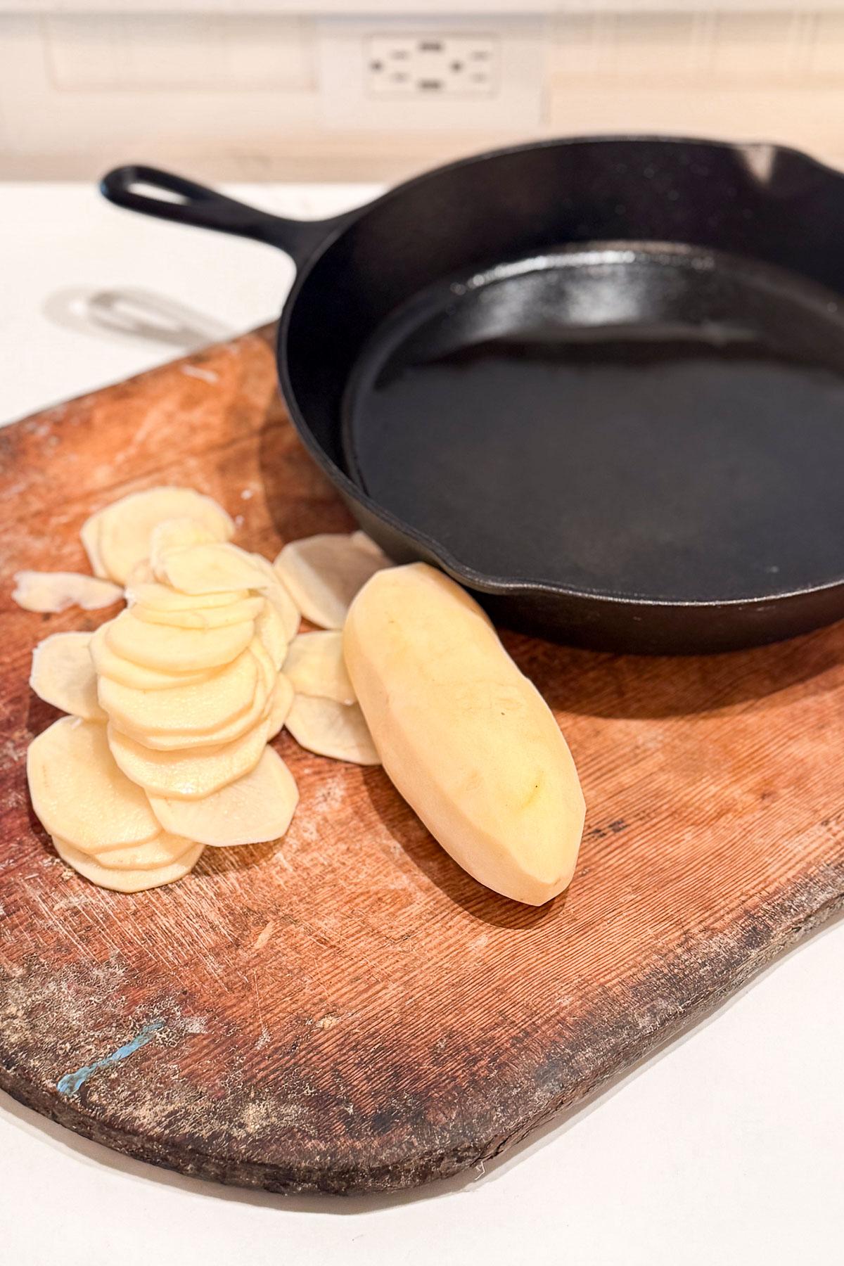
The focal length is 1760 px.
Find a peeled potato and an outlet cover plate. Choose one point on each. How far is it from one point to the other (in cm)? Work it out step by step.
Peeled potato: at (465, 733), depth ~ 58.1 cm
Outlet cover plate: at (432, 75), depth ~ 89.4 cm
Gap in the image plane ~ 31.7 cm
Depth gap = 89.4 - 58.1 = 31.3 cm
Total distance = sqrt(gap in the image plane**2 + depth gap**2) = sqrt(31.7**2 + 31.3**2) = 44.5 cm
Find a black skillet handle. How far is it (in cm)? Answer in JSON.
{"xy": [214, 209], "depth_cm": 73.9}
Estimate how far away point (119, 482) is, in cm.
72.0
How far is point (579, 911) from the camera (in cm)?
58.4
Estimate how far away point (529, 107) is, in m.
0.91
